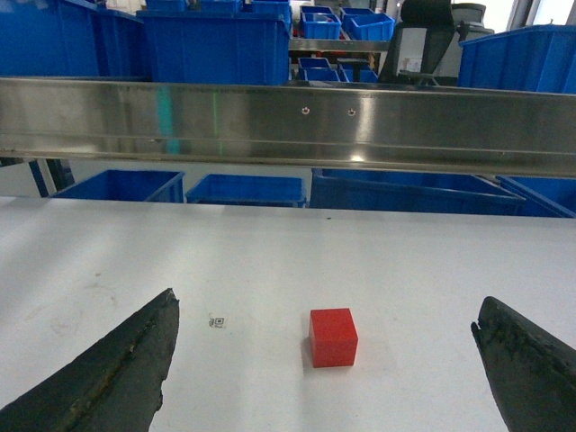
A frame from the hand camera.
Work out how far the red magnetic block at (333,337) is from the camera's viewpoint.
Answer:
Looks like 29.5 centimeters.
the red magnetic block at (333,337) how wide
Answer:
About 3.9 centimeters.
